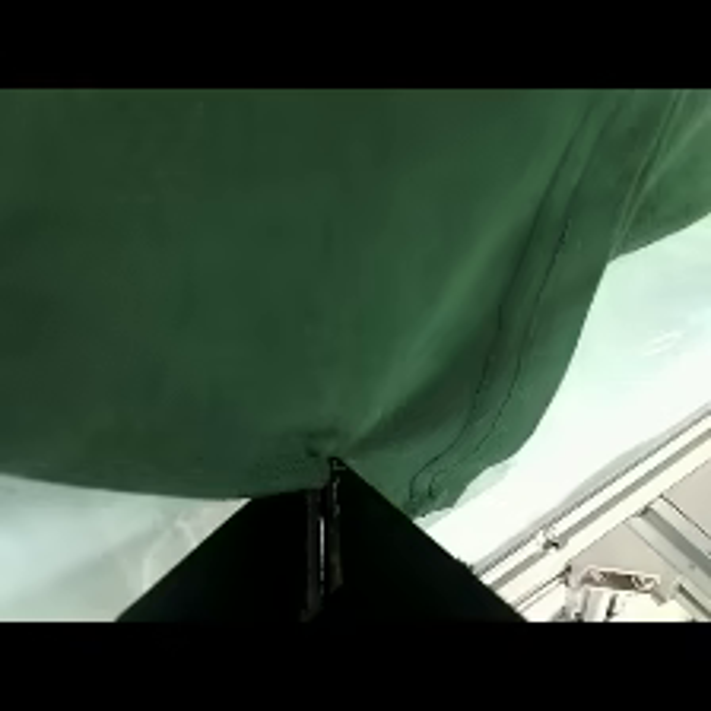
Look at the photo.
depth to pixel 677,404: 0.29 m
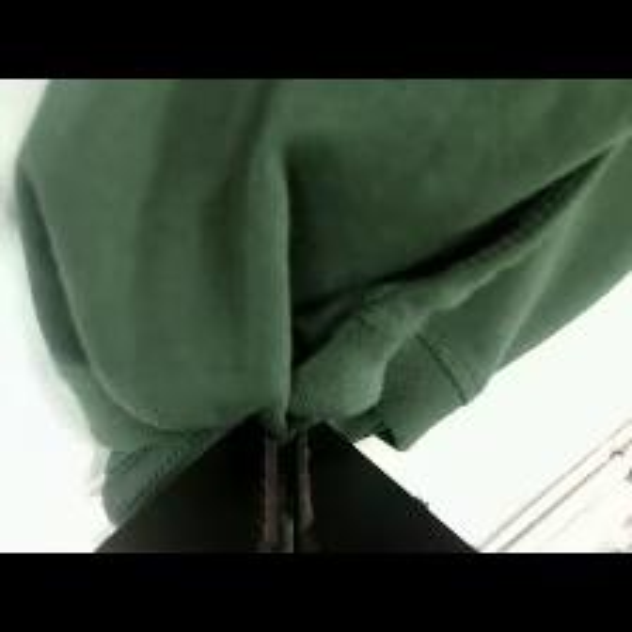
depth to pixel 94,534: 0.18 m
